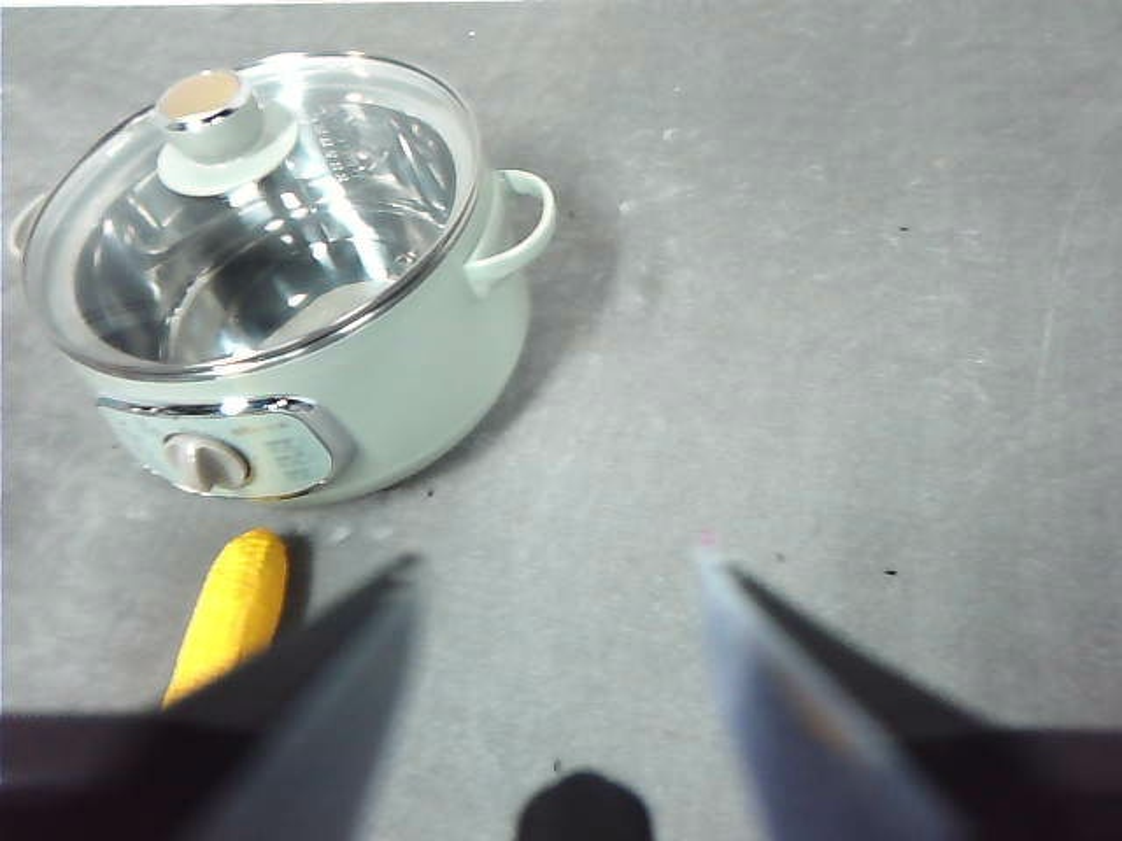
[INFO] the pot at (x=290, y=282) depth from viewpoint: 49.2 centimetres
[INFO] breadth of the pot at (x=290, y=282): 22.8 centimetres
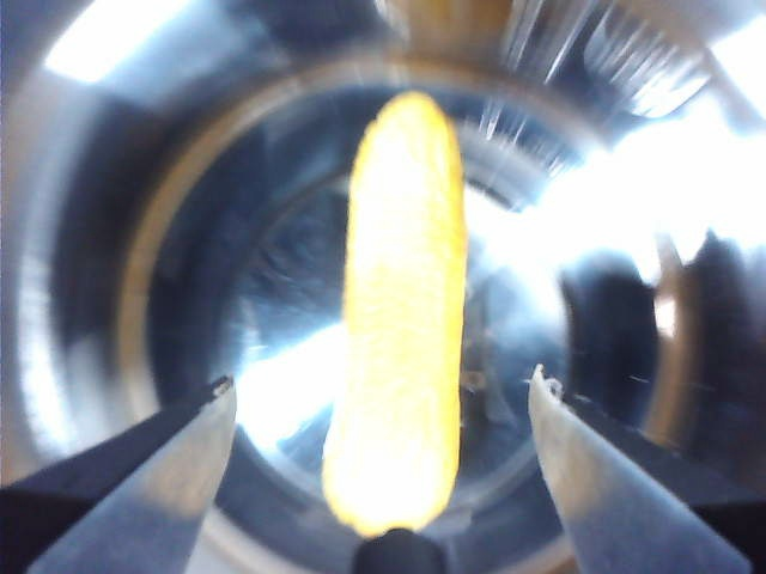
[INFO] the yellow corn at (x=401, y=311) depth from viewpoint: 16.9 centimetres
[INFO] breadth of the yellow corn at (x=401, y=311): 3.9 centimetres
